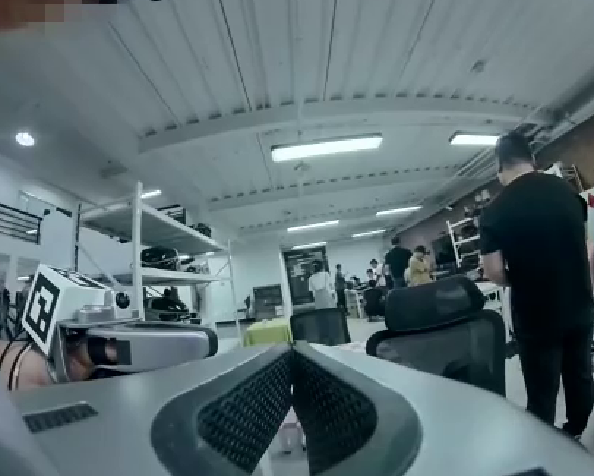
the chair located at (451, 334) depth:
0.67 meters
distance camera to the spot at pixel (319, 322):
1.81 meters
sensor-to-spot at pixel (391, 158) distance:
3.38 meters
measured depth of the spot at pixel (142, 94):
1.43 meters
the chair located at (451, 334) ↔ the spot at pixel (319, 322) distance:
1.25 meters
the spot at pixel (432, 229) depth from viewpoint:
5.00 meters
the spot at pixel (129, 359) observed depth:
0.13 meters
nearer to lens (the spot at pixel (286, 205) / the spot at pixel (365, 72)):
the spot at pixel (365, 72)
